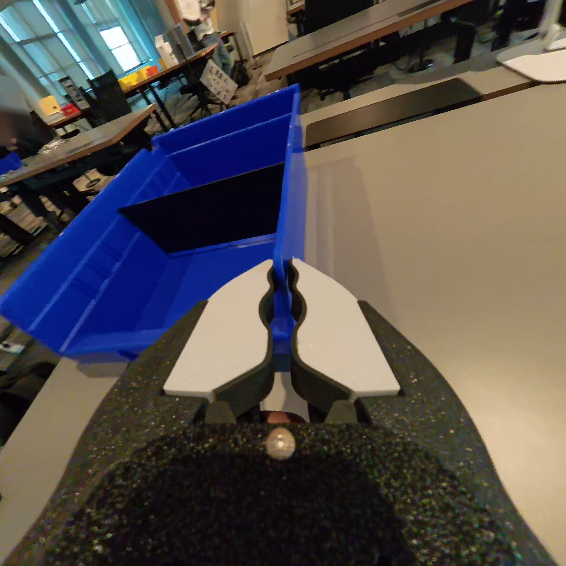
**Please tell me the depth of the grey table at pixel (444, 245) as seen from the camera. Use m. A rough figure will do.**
Along the camera's viewing axis, the grey table at pixel (444, 245) is 0.21m out.

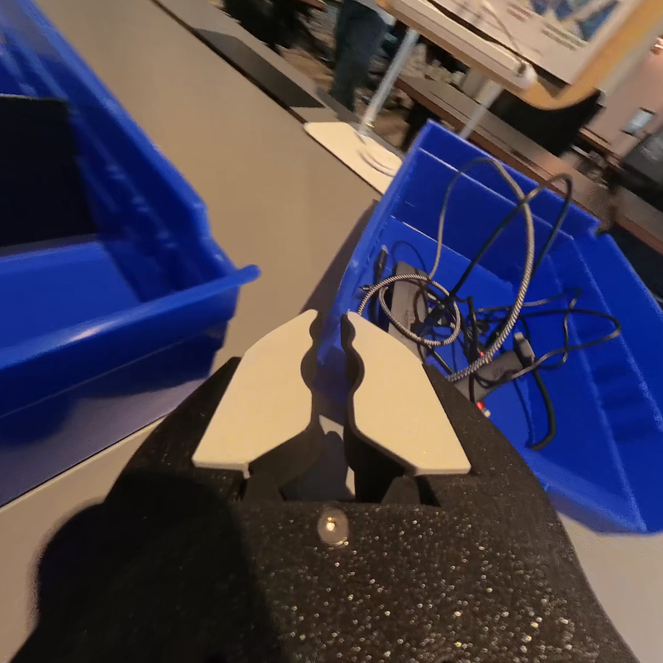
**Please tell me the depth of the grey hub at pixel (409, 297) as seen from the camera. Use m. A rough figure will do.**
Along the camera's viewing axis, the grey hub at pixel (409, 297) is 0.23m out.

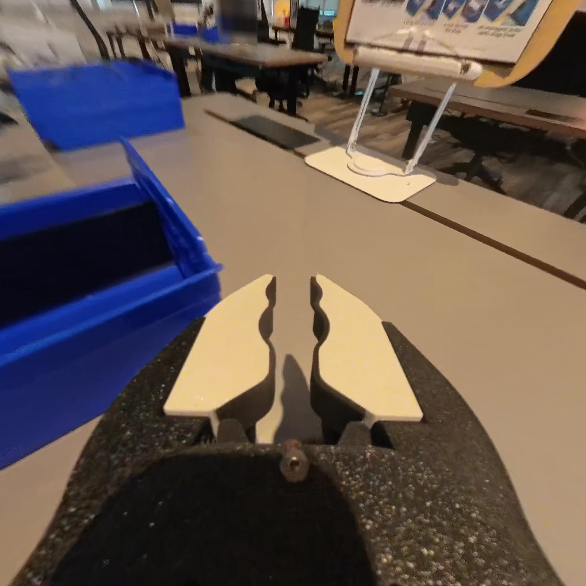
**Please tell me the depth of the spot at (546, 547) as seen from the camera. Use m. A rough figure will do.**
Along the camera's viewing axis, the spot at (546, 547) is 0.15m out.

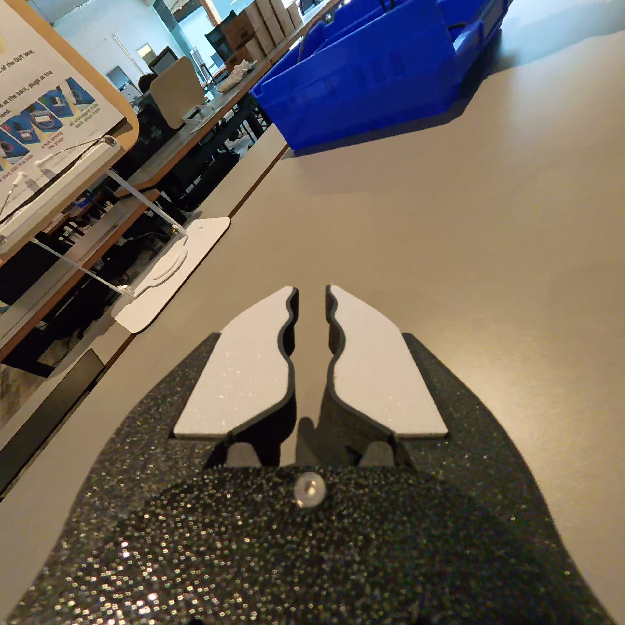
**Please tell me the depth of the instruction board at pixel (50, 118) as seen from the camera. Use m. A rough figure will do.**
Along the camera's viewing axis, the instruction board at pixel (50, 118) is 0.35m out.

